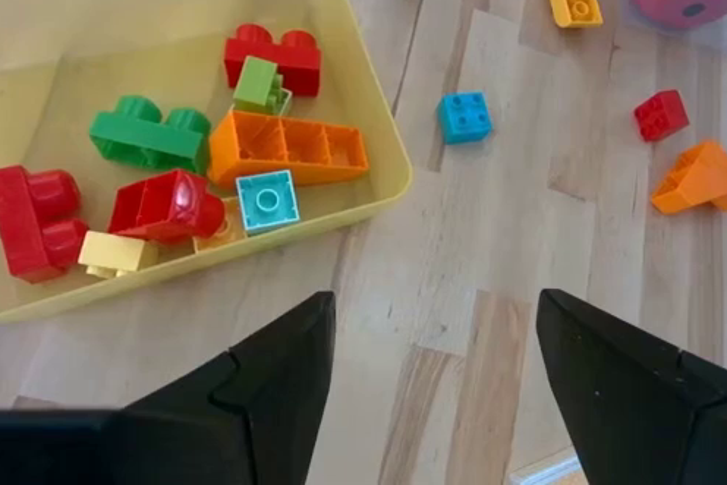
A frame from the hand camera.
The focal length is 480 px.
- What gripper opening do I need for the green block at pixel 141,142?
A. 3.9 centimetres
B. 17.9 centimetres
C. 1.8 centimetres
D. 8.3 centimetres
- A. 3.9 centimetres
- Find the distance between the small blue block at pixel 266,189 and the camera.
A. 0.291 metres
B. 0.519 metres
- A. 0.291 metres
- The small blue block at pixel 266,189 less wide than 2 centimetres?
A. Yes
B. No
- B. No
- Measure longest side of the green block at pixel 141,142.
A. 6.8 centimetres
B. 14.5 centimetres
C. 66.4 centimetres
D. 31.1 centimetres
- A. 6.8 centimetres
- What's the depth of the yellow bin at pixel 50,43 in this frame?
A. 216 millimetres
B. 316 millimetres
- B. 316 millimetres
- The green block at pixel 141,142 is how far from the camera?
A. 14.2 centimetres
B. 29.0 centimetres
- B. 29.0 centimetres
